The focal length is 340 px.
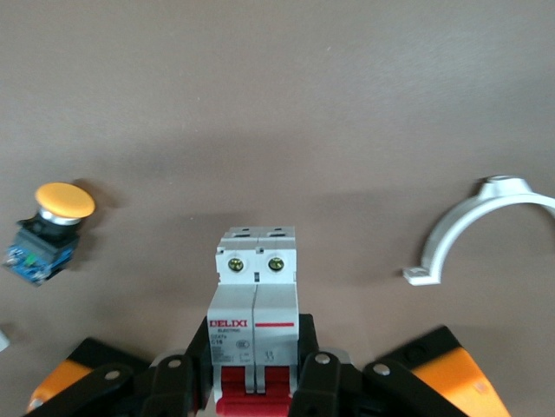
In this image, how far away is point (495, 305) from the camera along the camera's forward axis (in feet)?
0.928

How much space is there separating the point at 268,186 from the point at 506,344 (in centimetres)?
25.1

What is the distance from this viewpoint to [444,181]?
0.258 m

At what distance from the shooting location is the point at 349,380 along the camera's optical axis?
0.112 metres

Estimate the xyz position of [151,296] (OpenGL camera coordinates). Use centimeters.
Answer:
(-11.4, -7.7, -29.6)

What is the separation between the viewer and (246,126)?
254mm

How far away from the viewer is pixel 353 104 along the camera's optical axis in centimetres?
24.7

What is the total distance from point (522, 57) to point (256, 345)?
10.27 inches

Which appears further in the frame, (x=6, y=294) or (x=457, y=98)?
(x=6, y=294)

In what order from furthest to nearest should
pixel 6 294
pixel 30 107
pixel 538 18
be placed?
1. pixel 6 294
2. pixel 30 107
3. pixel 538 18

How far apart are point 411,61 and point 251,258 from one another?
0.188m

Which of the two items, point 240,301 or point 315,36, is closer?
point 240,301

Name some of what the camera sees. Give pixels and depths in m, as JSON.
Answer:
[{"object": "circuit breaker", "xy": [256, 326], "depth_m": 0.132}]

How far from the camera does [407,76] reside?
0.240 meters

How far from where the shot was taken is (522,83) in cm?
23.8

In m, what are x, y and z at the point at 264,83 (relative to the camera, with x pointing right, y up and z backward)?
(-0.011, 0.092, -0.246)

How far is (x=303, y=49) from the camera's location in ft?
0.782

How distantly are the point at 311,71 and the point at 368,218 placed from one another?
0.120m
